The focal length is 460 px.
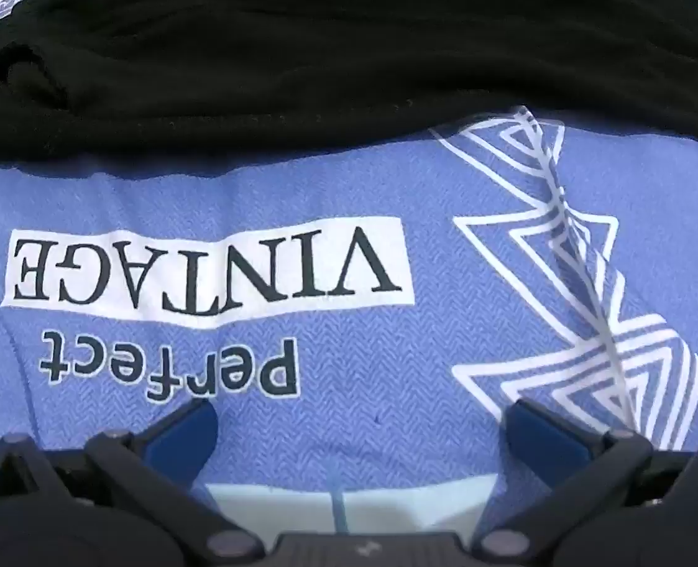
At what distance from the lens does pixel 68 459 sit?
0.261 ft

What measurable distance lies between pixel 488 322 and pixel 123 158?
0.145m

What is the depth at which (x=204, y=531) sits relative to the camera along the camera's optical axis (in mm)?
62

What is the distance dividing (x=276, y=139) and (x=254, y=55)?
0.061m

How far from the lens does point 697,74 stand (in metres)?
0.209

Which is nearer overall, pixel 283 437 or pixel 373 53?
pixel 283 437

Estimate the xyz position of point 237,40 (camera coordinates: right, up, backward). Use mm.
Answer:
(-54, 117, -196)

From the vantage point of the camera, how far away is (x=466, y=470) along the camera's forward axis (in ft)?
0.379

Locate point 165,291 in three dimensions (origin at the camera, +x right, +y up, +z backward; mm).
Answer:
(-57, -2, -137)

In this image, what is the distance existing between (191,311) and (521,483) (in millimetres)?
109

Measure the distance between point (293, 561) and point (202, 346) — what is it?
8.6 cm

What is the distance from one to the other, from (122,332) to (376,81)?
0.136m

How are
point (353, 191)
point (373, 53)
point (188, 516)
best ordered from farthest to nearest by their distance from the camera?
point (373, 53)
point (353, 191)
point (188, 516)

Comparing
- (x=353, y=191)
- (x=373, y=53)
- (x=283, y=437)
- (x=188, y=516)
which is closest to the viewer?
(x=188, y=516)

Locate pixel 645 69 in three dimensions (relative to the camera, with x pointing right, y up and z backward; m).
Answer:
(0.168, 0.125, -0.204)

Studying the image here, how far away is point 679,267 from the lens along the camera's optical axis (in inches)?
5.64

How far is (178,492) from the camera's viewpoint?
0.071m

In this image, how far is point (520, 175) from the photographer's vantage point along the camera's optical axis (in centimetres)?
15.8

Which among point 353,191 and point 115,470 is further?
point 353,191

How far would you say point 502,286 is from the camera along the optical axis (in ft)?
0.456

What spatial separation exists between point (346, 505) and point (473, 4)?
0.254m

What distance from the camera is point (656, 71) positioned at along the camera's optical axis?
20.5 centimetres

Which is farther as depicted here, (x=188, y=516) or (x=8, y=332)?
(x=8, y=332)
